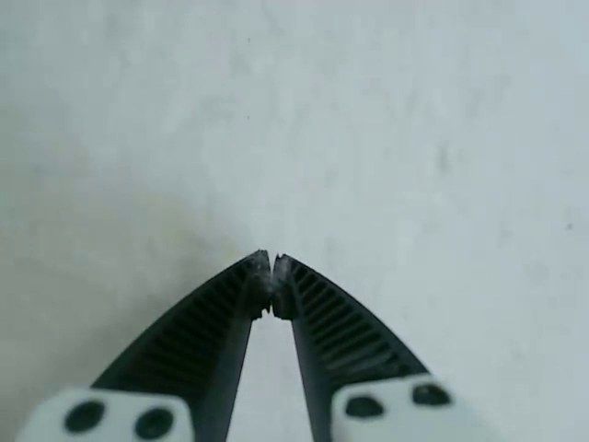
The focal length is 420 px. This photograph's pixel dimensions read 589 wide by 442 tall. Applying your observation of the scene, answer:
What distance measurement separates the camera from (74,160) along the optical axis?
0.174 meters

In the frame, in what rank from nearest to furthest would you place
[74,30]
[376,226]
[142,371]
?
1. [142,371]
2. [74,30]
3. [376,226]

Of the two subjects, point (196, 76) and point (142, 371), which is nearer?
point (142, 371)

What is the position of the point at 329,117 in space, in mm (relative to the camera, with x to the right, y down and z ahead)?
(20, -50, 213)

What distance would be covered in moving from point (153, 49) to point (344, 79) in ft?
0.308

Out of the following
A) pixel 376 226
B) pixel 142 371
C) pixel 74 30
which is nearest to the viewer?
pixel 142 371

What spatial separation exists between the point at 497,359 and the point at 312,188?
14.3cm

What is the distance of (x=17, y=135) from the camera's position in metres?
0.167

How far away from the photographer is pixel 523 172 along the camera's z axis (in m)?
0.245

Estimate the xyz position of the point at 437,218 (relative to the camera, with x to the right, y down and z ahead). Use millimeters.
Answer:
(81, 2, 228)

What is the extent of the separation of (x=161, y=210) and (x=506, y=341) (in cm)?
20.0

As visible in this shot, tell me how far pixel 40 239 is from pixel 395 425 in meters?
0.156

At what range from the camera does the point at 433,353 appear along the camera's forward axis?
0.224m

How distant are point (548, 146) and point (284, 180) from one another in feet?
0.542

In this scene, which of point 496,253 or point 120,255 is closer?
point 120,255

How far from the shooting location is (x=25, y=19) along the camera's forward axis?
0.169 meters

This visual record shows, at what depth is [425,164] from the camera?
8.93 inches

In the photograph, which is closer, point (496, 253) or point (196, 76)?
point (196, 76)

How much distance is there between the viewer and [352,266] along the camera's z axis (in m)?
0.213

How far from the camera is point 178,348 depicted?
0.098 metres

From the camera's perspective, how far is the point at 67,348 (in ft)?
0.568

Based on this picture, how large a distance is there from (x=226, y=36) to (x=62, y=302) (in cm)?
13.6

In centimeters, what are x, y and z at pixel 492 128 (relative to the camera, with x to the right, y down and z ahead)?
(11.6, -4.9, 24.0)
